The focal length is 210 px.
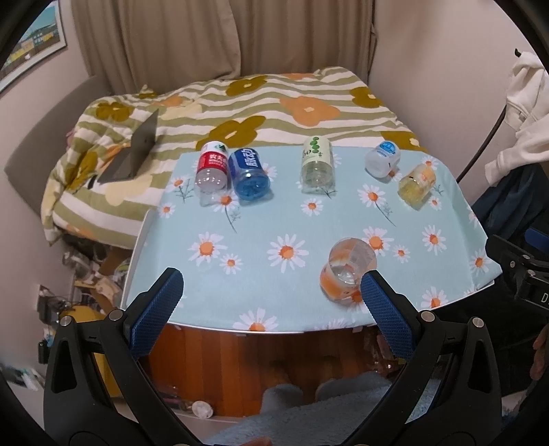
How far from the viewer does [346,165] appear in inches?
17.23

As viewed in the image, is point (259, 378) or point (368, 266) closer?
point (368, 266)

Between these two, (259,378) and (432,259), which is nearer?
(432,259)

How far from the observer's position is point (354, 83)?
3.514 feet

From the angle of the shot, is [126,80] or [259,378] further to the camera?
[126,80]

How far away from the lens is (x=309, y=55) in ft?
4.143

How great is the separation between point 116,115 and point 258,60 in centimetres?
104.0

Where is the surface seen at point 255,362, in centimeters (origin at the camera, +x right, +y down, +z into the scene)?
(-7.8, 70.9, 79.4)

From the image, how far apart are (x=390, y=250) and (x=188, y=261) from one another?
1.117ft

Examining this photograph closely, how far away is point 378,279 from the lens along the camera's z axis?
0.093 m

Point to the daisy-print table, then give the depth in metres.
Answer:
(260, 226), 0.360 metres

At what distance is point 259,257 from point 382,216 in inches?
9.37

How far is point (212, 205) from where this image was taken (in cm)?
39.0

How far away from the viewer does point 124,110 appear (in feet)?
2.914

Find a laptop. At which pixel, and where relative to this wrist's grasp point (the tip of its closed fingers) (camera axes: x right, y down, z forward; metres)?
(137, 151), offset (-0.543, -0.270, 0.571)

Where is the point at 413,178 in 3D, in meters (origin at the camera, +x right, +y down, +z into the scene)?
(0.270, -0.061, 0.335)

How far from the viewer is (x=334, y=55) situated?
4.145 feet

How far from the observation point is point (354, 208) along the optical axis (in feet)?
1.220

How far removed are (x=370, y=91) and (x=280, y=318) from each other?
1.258 m
